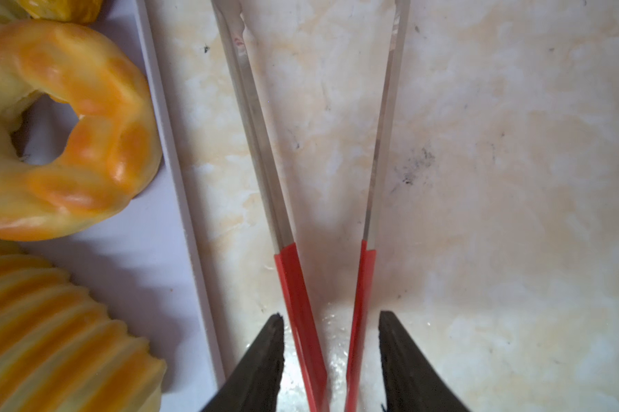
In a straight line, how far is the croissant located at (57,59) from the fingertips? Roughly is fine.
17 cm.
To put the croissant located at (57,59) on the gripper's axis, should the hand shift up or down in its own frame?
Up.
